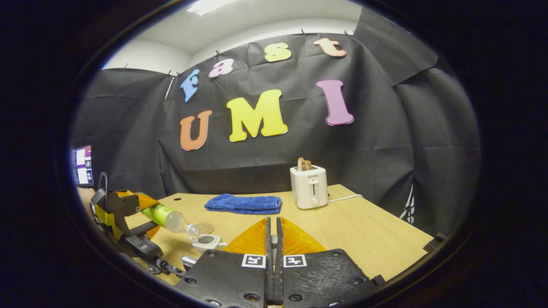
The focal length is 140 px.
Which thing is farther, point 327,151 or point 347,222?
point 327,151

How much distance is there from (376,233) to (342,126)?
570mm

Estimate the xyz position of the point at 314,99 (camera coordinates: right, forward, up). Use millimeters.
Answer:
(209, 660, 359)

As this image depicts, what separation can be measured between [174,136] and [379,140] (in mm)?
1377

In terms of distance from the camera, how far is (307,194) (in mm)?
461

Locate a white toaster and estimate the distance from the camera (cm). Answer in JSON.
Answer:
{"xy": [308, 192], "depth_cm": 45.9}

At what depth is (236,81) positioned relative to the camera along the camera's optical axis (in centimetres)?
80.9

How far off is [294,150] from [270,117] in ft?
0.807

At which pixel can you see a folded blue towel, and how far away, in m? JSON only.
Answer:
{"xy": [243, 203], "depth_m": 0.526}

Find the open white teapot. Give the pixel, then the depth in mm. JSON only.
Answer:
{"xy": [206, 241], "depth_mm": 211}

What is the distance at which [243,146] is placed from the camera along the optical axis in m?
0.759

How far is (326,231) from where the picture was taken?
0.294 m

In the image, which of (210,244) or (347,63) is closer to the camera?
(210,244)

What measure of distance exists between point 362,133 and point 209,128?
92.0 cm

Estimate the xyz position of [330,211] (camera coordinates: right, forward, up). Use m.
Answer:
(0.188, 0.410, -0.210)

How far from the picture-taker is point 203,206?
57.4 centimetres

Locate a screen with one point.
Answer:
[84,164]

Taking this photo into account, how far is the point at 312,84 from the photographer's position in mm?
668

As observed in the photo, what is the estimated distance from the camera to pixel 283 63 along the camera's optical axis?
28.83 inches

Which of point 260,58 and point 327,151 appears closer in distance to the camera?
point 327,151

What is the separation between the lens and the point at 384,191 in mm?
557

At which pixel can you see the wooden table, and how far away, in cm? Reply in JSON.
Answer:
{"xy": [363, 231], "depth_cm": 24.2}
